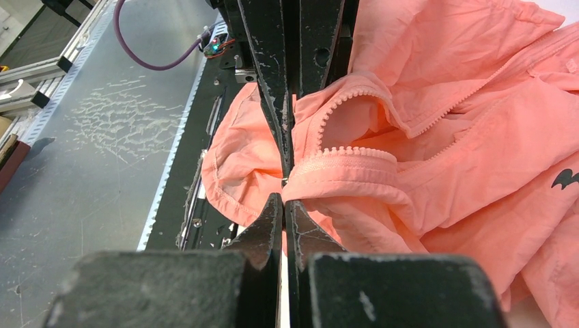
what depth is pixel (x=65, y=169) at That's 48.2 centimeters.
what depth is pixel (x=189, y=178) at That's 38.8 centimeters.
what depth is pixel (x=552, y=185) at That's 19.2 centimeters.
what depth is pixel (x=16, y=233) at That's 44.0 centimeters.
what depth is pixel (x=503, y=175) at That's 20.3 centimeters.
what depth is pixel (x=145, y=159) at That's 43.3 centimeters.
